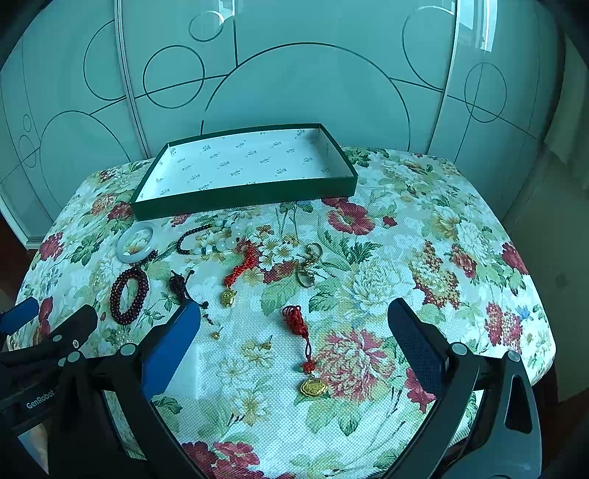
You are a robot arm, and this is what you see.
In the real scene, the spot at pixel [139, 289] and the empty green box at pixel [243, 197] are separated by 17.5 centimetres, point to point.
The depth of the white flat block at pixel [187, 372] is 15.9 centimetres.
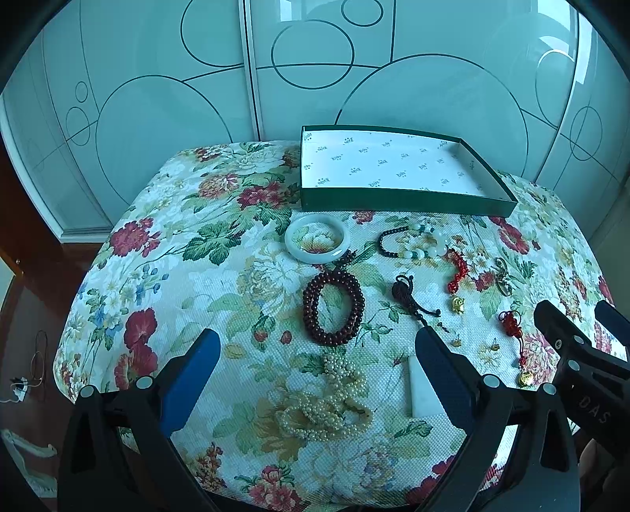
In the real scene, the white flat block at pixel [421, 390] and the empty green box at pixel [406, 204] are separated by 21.5 centimetres, point to point.
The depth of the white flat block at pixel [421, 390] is 16.2 centimetres.
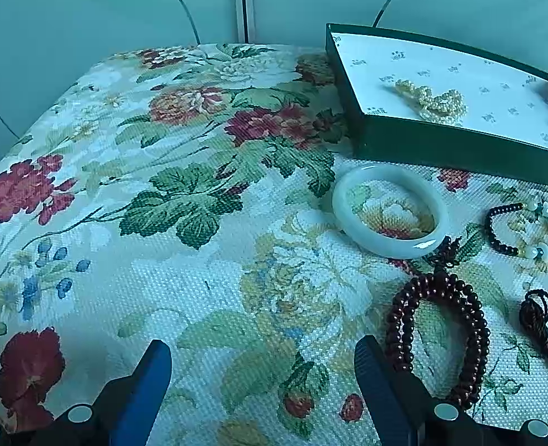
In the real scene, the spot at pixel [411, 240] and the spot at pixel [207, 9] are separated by 39.6 centimetres, point to point.
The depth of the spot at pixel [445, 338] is 14.1 centimetres.
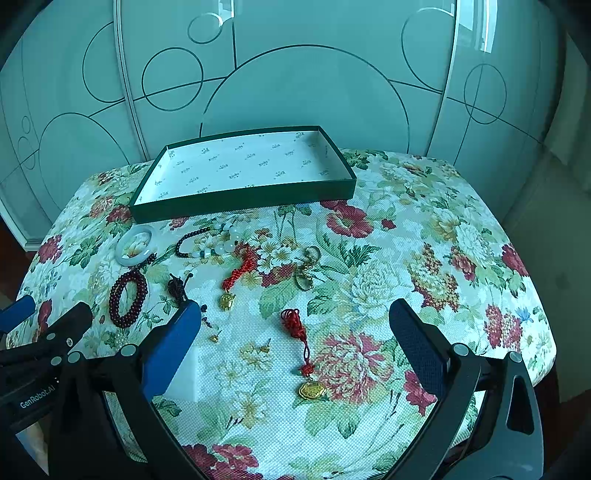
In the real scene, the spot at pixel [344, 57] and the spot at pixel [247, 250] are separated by 40.4 centimetres, point to point.
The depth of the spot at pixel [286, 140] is 44.2 centimetres.
